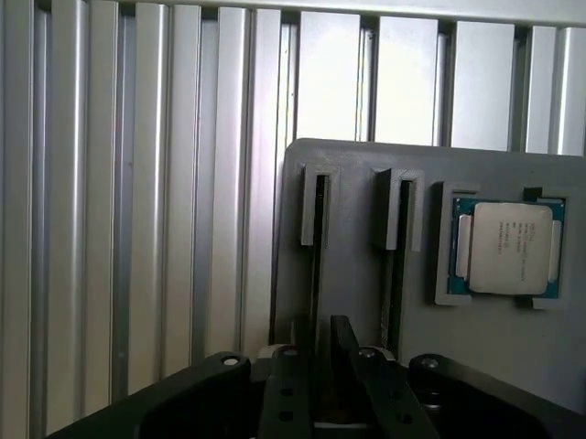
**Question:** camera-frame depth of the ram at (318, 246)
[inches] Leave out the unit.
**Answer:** 6.4

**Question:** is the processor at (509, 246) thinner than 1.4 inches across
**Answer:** no

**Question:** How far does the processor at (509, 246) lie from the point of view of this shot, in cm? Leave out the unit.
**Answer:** 16.4

